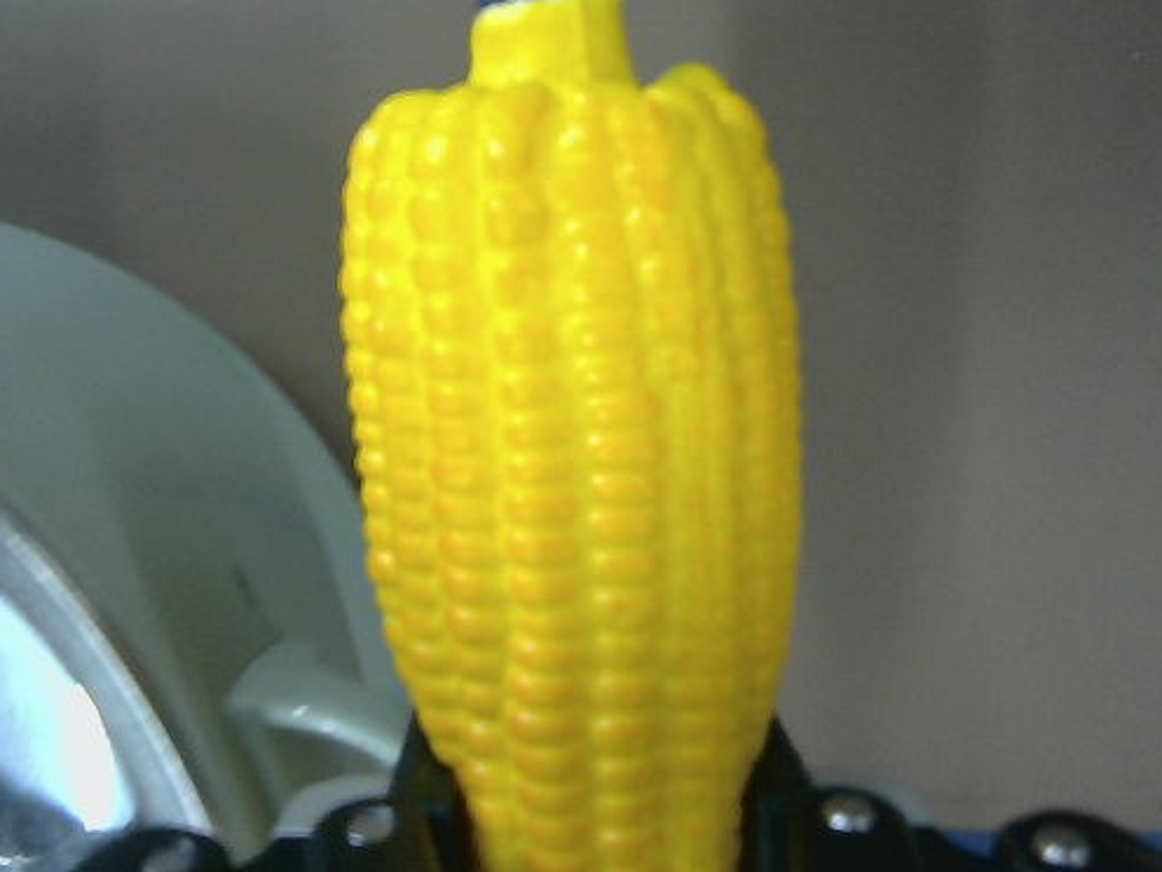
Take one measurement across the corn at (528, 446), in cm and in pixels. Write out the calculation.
Real size ≈ 4.9 cm
Endpoints: (358, 458), (798, 429)
Size in the image = √((798 - 358)² + (458 - 429)²) = 441 px
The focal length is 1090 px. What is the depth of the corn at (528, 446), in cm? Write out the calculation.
Depth = focal length · real size / size in the image = 1090 · 4.9 / 441 = 12.1 cm
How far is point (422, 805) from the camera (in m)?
0.118
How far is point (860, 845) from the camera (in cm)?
10.7
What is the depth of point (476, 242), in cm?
11.2
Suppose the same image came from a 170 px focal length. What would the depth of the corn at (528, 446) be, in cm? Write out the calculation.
Depth = focal length · real size / size in the image = 170 · 4.9 / 441 = 1.9 cm
